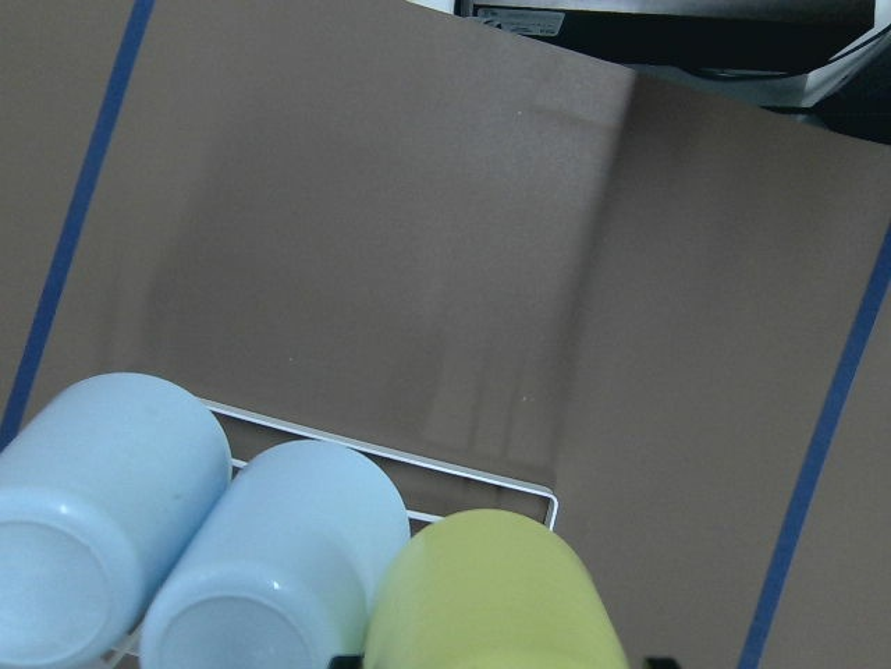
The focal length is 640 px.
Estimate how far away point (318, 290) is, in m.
0.331
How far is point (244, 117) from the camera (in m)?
0.331
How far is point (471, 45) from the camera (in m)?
0.329
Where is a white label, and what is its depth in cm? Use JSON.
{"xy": [536, 24], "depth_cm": 38.1}
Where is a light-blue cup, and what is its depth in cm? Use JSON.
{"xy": [116, 474], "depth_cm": 18.6}
